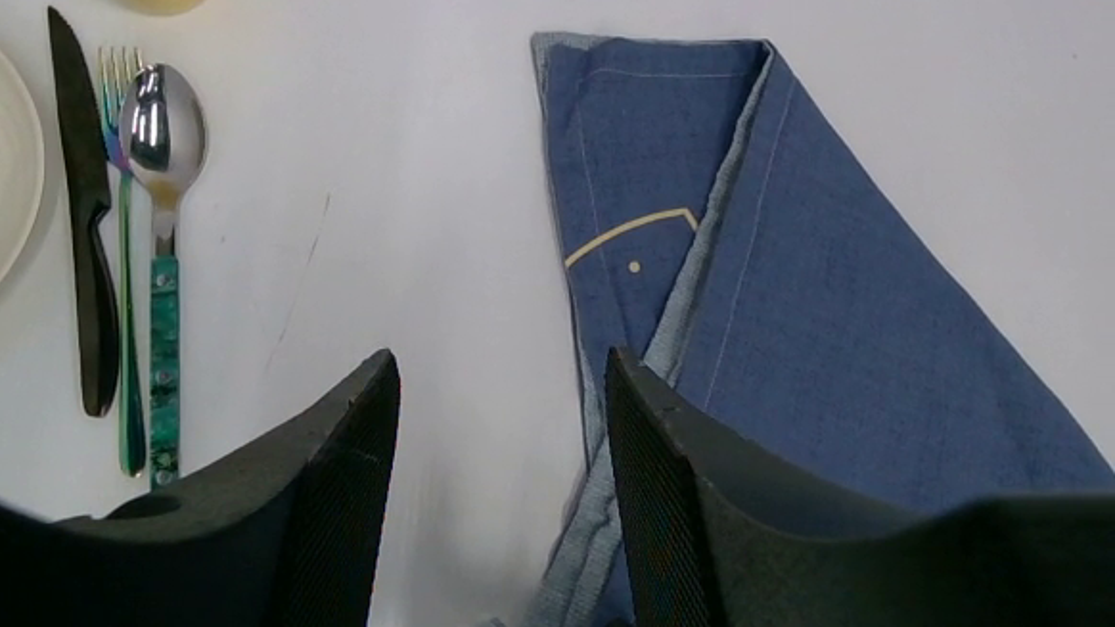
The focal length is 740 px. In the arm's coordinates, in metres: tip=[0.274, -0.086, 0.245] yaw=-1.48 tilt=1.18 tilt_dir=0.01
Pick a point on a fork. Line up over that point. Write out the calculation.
Fork: pixel (121, 64)
Where the gripper would land: (411, 439)
Error right in the picture ≈ -0.158 m
Error up in the picture ≈ 0.194 m
Picture right, in the arm's axes = (cos(yaw), sin(yaw)) = (cos(-1.48), sin(-1.48)) = (0.091, -0.996)
Picture up, in the arm's axes = (-sin(yaw), cos(yaw)) = (0.996, 0.091)
Move = error right · picture right + error up · picture up = -0.158 · (0.091, -0.996) + 0.194 · (0.996, 0.091) = (0.179, 0.175) m
New position = tip + move = (0.274, -0.086) + (0.179, 0.175) = (0.453, 0.089) m
Length of the move = √(0.179² + 0.175²) = 0.250 m
Lined up before moving (within 0.02 m)? 0.250 ≥ 0.02, so no
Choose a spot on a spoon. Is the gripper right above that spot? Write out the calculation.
Spoon: pixel (163, 135)
Where the gripper would land: (411, 439)
Error right in the picture ≈ -0.125 m
Error up in the picture ≈ 0.142 m
Picture right, in the arm's axes = (cos(yaw), sin(yaw)) = (cos(-1.48), sin(-1.48)) = (0.091, -0.996)
Picture up, in the arm's axes = (-sin(yaw), cos(yaw)) = (0.996, 0.091)
Move = error right · picture right + error up · picture up = -0.125 · (0.091, -0.996) + 0.142 · (0.996, 0.091) = (0.130, 0.137) m
New position = tip + move = (0.274, -0.086) + (0.130, 0.137) = (0.404, 0.051) m
Length of the move = √(0.130² + 0.137²) = 0.189 m
Lined up (within 0.02 m)? 0.189 ≥ 0.02, so no
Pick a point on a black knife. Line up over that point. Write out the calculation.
Black knife: pixel (73, 87)
Where the gripper would land: (411, 439)
Error right in the picture ≈ -0.178 m
Error up in the picture ≈ 0.176 m
Picture right, in the arm's axes = (cos(yaw), sin(yaw)) = (cos(-1.48), sin(-1.48)) = (0.091, -0.996)
Picture up, in the arm's axes = (-sin(yaw), cos(yaw)) = (0.996, 0.091)
Move = error right · picture right + error up · picture up = -0.178 · (0.091, -0.996) + 0.176 · (0.996, 0.091) = (0.159, 0.193) m
New position = tip + move = (0.274, -0.086) + (0.159, 0.193) = (0.433, 0.107) m
Length of the move = √(0.159² + 0.193²) = 0.250 m
Lined up before moving (within 0.02 m)? 0.250 ≥ 0.02, so no
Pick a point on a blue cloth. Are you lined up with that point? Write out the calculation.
Blue cloth: pixel (734, 250)
Where the gripper would land: (411, 439)
Error right in the picture ≈ 0.180 m
Error up in the picture ≈ 0.105 m
Picture right, in the arm's axes = (cos(yaw), sin(yaw)) = (cos(-1.48), sin(-1.48)) = (0.091, -0.996)
Picture up, in the arm's axes = (-sin(yaw), cos(yaw)) = (0.996, 0.091)
Move = error right · picture right + error up · picture up = 0.180 · (0.091, -0.996) + 0.105 · (0.996, 0.091) = (0.121, -0.170) m
New position = tip + move = (0.274, -0.086) + (0.121, -0.170) = (0.395, -0.256) m
Length of the move = √(0.121² + (-0.170)²) = 0.209 m
Lined up (within 0.02 m)? 0.209 ≥ 0.02, so no
